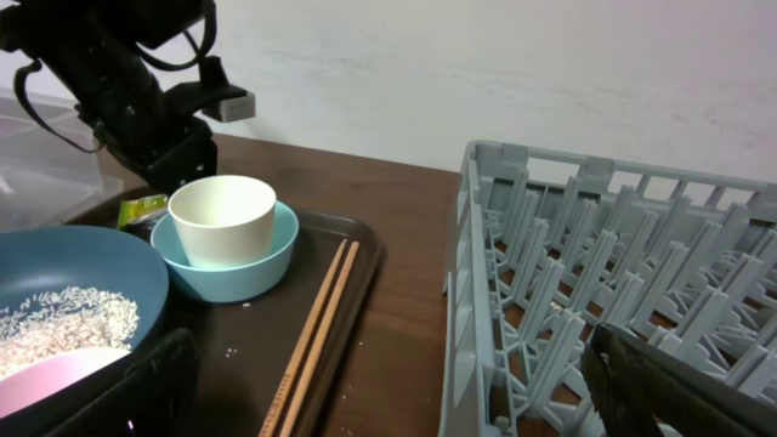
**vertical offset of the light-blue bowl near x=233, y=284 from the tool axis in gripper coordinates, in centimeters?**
The TCP, moving up or down in the tool frame to center on the light-blue bowl near x=233, y=284, needs to go 10.7 cm down.

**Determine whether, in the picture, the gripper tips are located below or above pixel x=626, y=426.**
In the picture, the gripper tips are above pixel x=626, y=426.

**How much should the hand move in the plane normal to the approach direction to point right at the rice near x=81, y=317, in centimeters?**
To center the rice near x=81, y=317 on the tool axis, the gripper moves 22.5 cm to the left and 11.6 cm down.

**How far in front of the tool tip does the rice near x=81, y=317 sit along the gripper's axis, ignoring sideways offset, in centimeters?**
15.8 cm ahead.

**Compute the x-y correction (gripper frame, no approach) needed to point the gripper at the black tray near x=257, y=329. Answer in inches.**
The alignment correction needed for the black tray near x=257, y=329 in the gripper's own frame is 3.9 in to the left and 5.3 in down.

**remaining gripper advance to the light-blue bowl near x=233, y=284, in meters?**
About 0.188 m along the axis.

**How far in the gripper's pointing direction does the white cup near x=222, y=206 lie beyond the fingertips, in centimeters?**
Roughly 23.3 cm ahead of the tips.

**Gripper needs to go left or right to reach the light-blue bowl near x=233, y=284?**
Left, as far as I can tell.

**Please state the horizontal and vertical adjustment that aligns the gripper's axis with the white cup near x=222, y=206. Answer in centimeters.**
In the tool frame, pointing the fingers straight at the white cup near x=222, y=206 calls for a shift of 13.9 cm to the left and 5.9 cm down.

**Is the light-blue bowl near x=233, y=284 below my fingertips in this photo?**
No.

